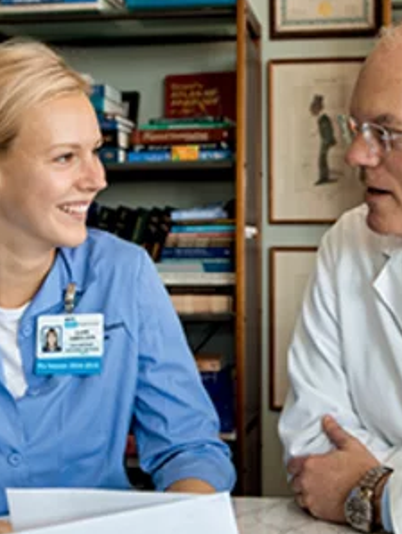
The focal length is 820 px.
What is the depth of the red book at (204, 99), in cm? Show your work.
Edge pixels: (163, 96), (236, 96)
Physical size ≈ 27.1 cm
Size in pixels = 236 - 163 = 73 px
Depth = focal length × physical size / size in pixels = 820 × 27.1 / 73 = 304.4 cm
